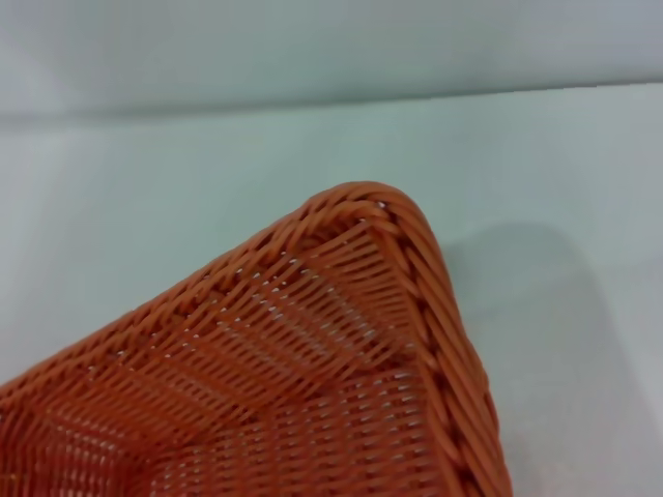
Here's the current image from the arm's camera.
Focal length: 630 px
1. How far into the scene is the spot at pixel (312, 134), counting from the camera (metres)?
Around 0.479 m.
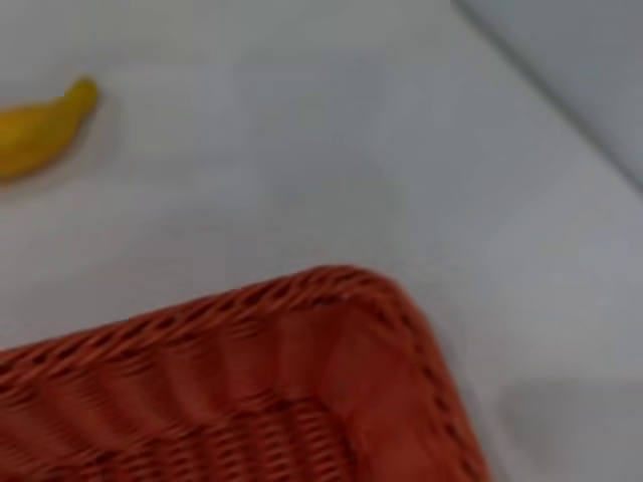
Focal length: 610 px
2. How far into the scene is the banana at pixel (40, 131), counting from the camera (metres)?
Around 0.387 m.
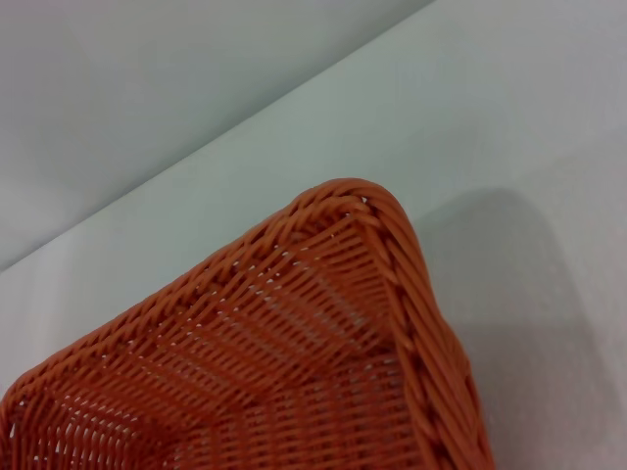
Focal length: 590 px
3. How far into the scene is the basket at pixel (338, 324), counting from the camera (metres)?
Around 0.282 m.
